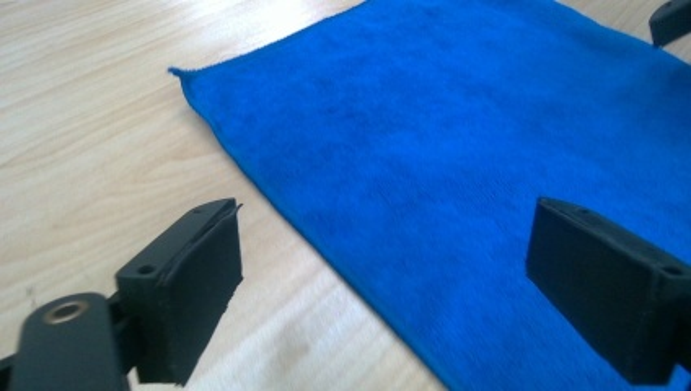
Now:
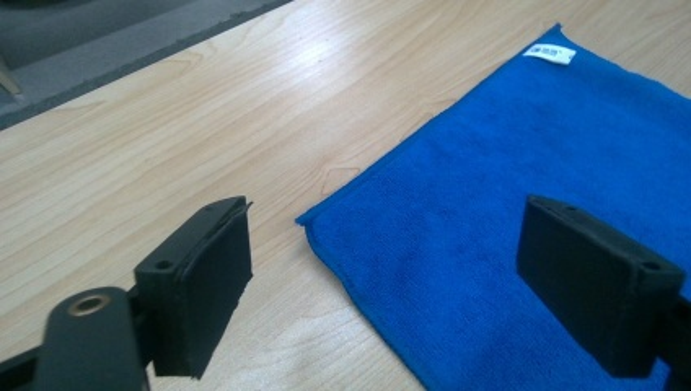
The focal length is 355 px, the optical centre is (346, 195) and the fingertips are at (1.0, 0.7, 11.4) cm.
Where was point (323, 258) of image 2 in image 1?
[199, 111]
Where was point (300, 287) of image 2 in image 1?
[174, 135]
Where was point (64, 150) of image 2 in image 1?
out of view
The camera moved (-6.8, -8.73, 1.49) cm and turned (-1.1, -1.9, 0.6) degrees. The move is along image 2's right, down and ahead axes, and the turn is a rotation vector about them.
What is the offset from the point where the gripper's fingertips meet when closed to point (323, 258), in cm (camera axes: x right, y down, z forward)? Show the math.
Same point in image 1: (199, 111)
Lens distortion: small
With the camera's turn undone = (199, 111) rotated by (1.1, 1.9, -0.6) degrees = (211, 106)
Disparity in y = 106 - 258 = -152 px
Pixels from centre = 106 - 195 = -89 px
Depth = (focal length * move down - pixels from centre * move ahead) / disparity = (355 * (-8.73) - (-89) * 1.49) / (-152) = (-3099.15 - (-132.61)) / (-152) = -2966.54 / (-152) = 19.5 cm
Right of the camera = (x - centre x) * depth / focal length = (323 - 346) * 19.5 / 355 = -1.3 cm
Down from the camera = (y - centre y) * depth / focal length = (258 - 195) * 19.5 / 355 = 3.5 cm
From the fingertips = (right, down, depth) - fingertips = (-1.3, 3.5, 19.5) - (1.0, 0.7, 11.4) = (-2.3, 2.8, 8.1) cm
Would the fingertips close on that exact spot? no
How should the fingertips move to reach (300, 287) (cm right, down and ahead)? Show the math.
Same point in image 1: (174, 135)
Lens distortion: small
With the camera's turn undone = (174, 135) rotated by (1.1, 1.9, -0.6) degrees = (187, 131)
Disparity in y = 131 - 287 = -156 px
Pixels from centre = 131 - 195 = -64 px
Depth = (focal length * move down - pixels from centre * move ahead) / disparity = (355 * (-8.73) - (-64) * 1.49) / (-156) = (-3099.15 - (-95.36)) / (-156) = -3003.79 / (-156) = 19.3 cm
Right of the camera = (x - centre x) * depth / focal length = (300 - 346) * 19.3 / 355 = -2.5 cm
Down from the camera = (y - centre y) * depth / focal length = (287 - 195) * 19.3 / 355 = 5.0 cm
From the fingertips = (right, down, depth) - fingertips = (-2.5, 5.0, 19.3) - (1.0, 0.7, 11.4) = (-3.5, 4.3, 7.9) cm
Would the fingertips close on that exact spot? no
